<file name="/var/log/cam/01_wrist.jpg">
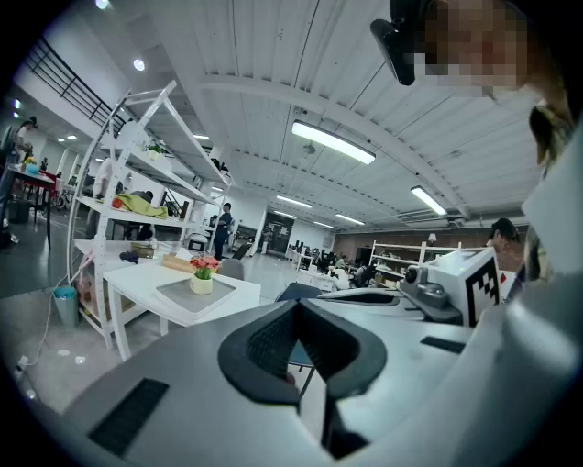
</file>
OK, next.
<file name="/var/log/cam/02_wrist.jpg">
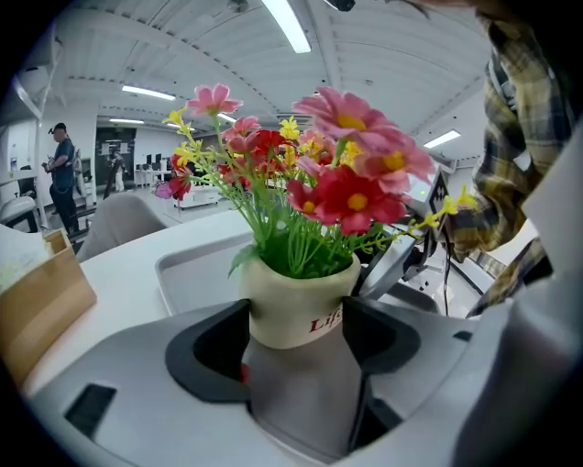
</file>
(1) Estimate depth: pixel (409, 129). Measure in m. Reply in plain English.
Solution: The estimated depth of pixel (409, 129) from the camera is 2.33 m.
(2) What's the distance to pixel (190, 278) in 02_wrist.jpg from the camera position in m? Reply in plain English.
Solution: The z-distance from the camera to pixel (190, 278) in 02_wrist.jpg is 0.20 m.
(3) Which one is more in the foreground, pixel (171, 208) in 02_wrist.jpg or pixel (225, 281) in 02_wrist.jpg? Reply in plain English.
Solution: Measured from the camera, the closer of pixel (171, 208) in 02_wrist.jpg and pixel (225, 281) in 02_wrist.jpg is pixel (225, 281) in 02_wrist.jpg.
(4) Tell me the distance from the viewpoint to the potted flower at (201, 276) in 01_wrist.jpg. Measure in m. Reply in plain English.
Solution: The image puts the potted flower at (201, 276) in 01_wrist.jpg at a depth of 0.64 m.
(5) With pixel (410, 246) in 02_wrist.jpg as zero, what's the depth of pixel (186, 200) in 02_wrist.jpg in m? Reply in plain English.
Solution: Measured from the camera, pixel (186, 200) in 02_wrist.jpg sits behind pixel (410, 246) in 02_wrist.jpg by 2.47 m.
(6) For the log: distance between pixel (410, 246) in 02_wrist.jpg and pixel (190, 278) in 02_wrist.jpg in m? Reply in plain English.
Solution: The estimated distance from pixel (190, 278) in 02_wrist.jpg to pixel (410, 246) in 02_wrist.jpg is 0.32 m.
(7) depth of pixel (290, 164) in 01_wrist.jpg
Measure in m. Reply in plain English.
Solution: Along the camera's viewing axis, pixel (290, 164) in 01_wrist.jpg is 3.18 m out.
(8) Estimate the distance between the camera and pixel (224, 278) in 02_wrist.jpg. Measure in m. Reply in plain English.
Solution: From where the picture was taken, pixel (224, 278) in 02_wrist.jpg is about 0.22 m away.
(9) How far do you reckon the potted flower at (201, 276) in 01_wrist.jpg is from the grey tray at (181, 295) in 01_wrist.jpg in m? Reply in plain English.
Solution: The 3D distance between the potted flower at (201, 276) in 01_wrist.jpg and the grey tray at (181, 295) in 01_wrist.jpg comes to 0.14 m.
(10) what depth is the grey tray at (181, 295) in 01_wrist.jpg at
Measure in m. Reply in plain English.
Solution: The depth at the grey tray at (181, 295) in 01_wrist.jpg is 0.53 m.
